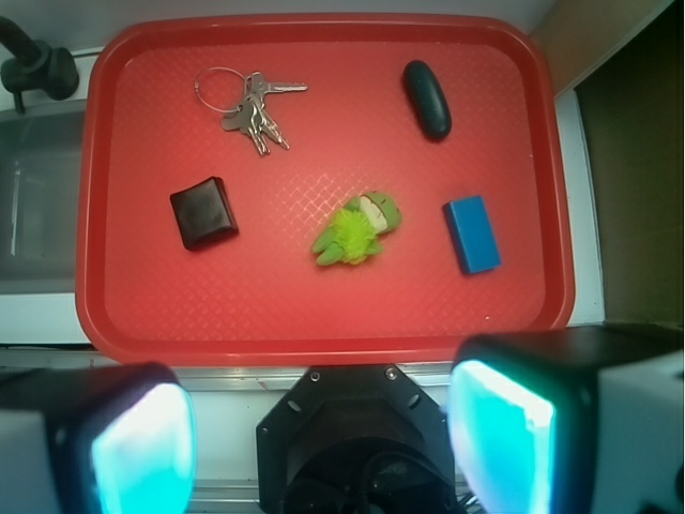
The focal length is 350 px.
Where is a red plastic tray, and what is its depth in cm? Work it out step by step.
Pixel: (321, 311)
Endpoints: (80, 192), (563, 185)
Apparent span = sqrt((563 - 80)^2 + (192 - 185)^2) = 483 px
True span ≈ 40.2 cm
Distance = focal length * true span / apparent span = 350 * 40.2 / 483 = 29.1 cm
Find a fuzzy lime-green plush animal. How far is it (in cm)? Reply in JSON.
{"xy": [358, 229], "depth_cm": 26.1}
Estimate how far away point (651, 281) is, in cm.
25.2
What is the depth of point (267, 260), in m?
0.289
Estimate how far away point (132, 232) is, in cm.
28.8
